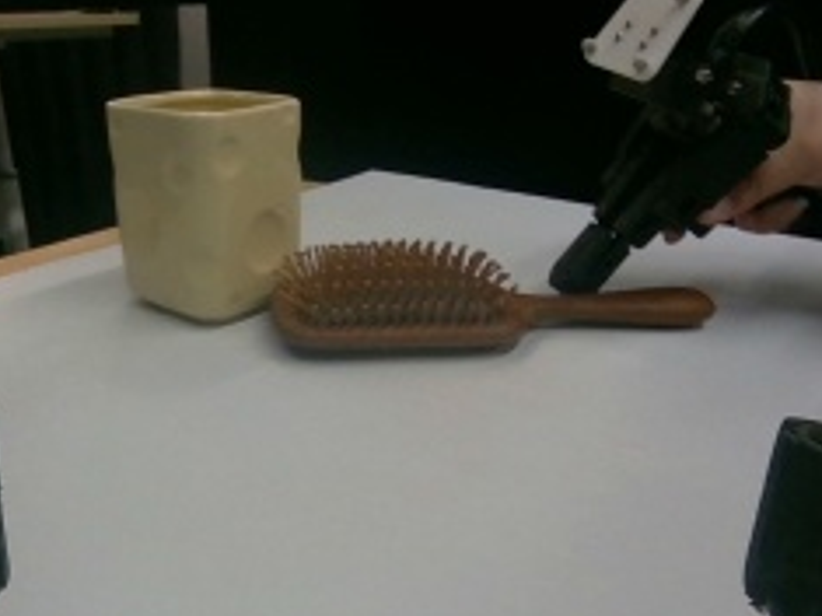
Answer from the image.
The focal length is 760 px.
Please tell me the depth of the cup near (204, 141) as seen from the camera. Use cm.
36.1 centimeters
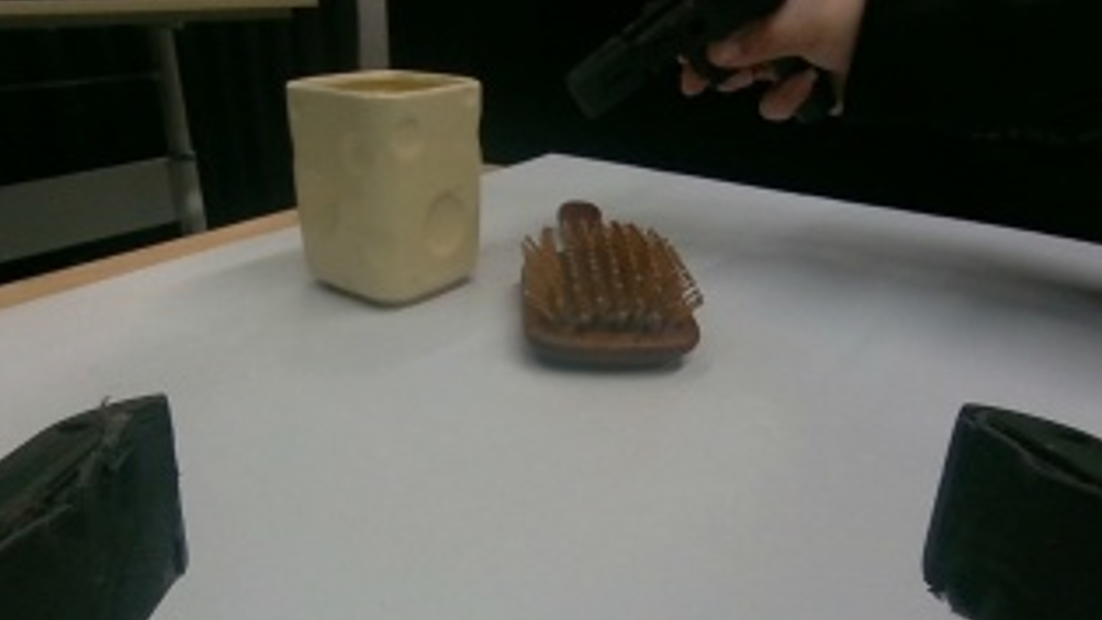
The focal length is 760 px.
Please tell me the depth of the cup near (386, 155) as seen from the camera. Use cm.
36.7 centimeters
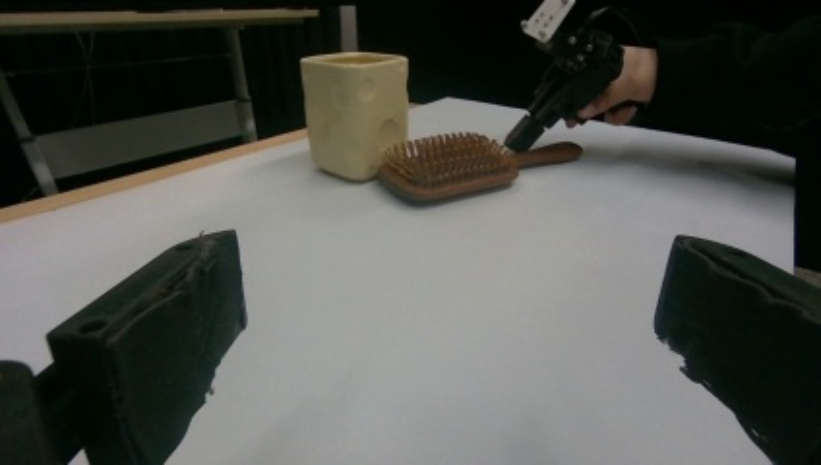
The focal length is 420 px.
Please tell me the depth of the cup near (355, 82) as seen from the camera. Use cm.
36.1 centimeters
